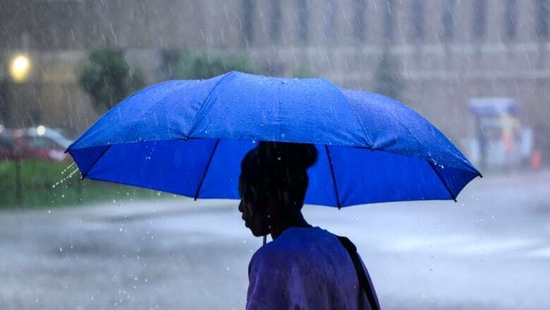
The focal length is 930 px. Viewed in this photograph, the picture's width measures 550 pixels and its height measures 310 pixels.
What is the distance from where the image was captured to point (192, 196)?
355 cm

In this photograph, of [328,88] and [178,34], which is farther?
[178,34]

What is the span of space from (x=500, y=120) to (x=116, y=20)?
74.2ft

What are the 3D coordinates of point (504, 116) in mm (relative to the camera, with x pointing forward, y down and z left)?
(39375, -1605, -9677)

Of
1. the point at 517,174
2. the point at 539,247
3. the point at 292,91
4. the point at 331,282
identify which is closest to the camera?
the point at 331,282

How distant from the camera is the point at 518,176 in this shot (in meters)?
33.3

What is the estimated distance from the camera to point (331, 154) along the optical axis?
133 inches

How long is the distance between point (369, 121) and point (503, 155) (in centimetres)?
3728

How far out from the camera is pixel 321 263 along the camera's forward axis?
2363 millimetres

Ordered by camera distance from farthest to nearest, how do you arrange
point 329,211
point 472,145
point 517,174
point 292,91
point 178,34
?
1. point 178,34
2. point 472,145
3. point 517,174
4. point 329,211
5. point 292,91

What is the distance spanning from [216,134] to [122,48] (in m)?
47.9

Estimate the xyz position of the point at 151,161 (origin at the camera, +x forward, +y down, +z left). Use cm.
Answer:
(338, 2, 45)

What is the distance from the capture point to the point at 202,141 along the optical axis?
3.52 m

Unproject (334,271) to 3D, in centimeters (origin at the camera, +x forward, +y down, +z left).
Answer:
(239, 30, -15)

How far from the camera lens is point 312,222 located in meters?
16.7

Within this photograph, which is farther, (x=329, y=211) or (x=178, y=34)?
(x=178, y=34)

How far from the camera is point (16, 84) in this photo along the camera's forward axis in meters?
48.7

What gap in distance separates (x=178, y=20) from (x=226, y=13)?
284 centimetres

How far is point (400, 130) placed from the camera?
2.87 meters

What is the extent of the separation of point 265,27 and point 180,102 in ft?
165

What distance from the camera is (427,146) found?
2.93m

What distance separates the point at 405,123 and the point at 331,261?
2.31ft

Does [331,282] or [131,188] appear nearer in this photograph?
[331,282]
